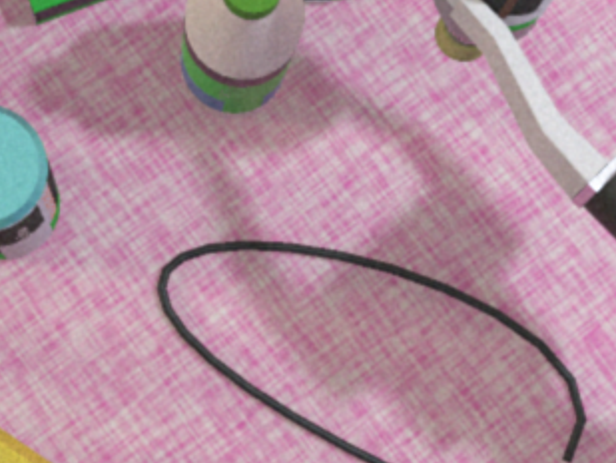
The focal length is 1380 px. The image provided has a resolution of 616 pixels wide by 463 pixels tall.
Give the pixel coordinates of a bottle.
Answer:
(240, 34)

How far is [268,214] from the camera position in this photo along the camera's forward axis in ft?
2.74

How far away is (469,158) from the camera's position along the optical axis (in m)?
0.86

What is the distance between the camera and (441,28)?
72.3cm

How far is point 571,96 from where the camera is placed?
0.87 m

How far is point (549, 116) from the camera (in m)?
0.63
